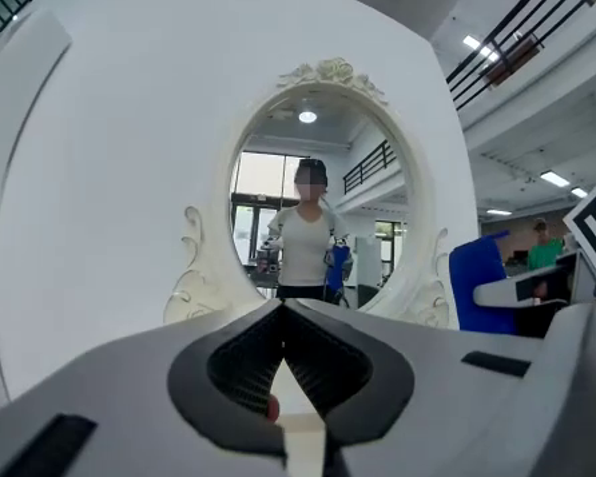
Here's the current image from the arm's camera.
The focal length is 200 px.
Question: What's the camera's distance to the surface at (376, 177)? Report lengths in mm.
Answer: 479

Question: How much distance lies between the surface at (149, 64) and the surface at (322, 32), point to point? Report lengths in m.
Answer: 0.561

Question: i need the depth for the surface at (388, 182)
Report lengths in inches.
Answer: 18.7

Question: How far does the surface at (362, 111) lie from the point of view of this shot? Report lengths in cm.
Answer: 47.0

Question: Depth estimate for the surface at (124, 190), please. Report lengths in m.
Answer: 0.349

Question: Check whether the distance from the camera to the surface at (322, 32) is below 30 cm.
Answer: No

